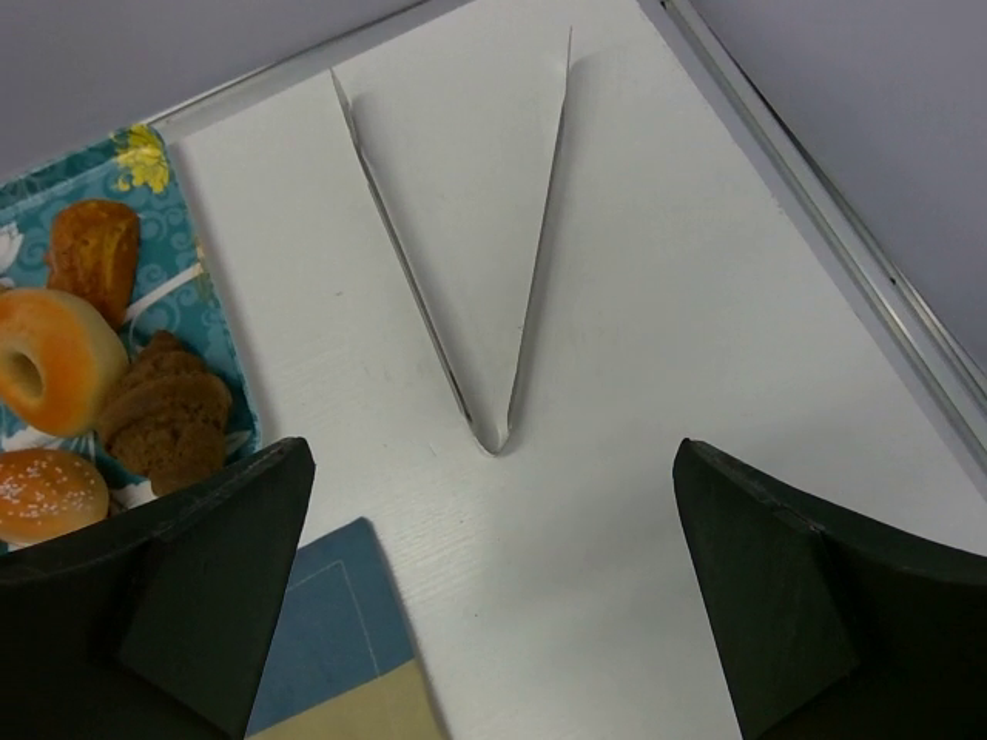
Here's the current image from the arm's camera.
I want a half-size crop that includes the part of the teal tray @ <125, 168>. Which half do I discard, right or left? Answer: right
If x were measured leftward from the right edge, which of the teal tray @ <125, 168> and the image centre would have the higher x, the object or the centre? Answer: the object
